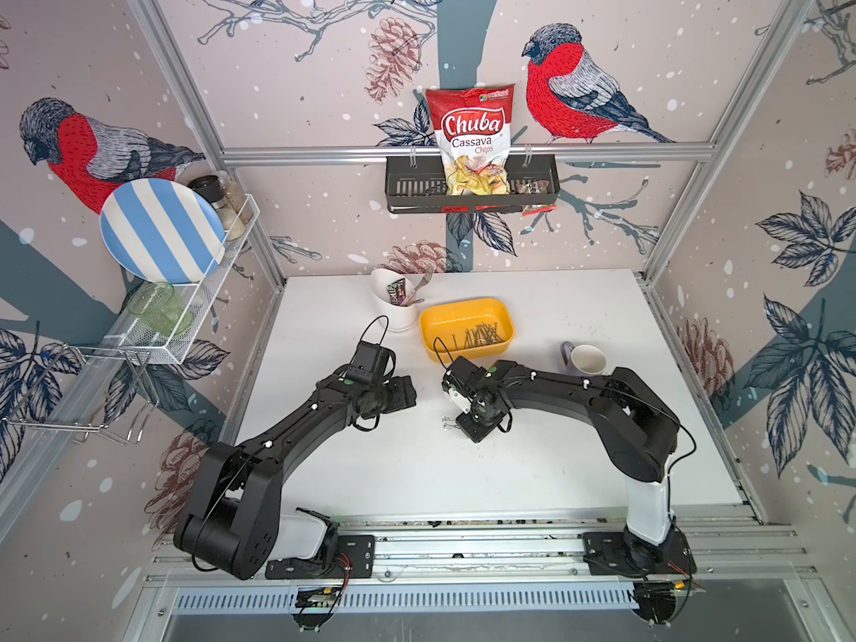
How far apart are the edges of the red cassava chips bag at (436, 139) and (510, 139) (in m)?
0.159
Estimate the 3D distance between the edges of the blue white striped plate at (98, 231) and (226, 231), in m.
0.204
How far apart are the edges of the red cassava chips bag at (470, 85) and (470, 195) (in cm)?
21.7
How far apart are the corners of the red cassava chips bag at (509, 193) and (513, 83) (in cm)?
22.2
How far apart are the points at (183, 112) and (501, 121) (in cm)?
68.8
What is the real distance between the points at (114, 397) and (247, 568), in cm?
46.3
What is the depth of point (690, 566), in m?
0.732
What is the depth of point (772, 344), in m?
0.817
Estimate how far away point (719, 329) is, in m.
0.996
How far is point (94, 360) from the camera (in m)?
0.614
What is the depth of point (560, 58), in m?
0.828
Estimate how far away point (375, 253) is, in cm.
122.4
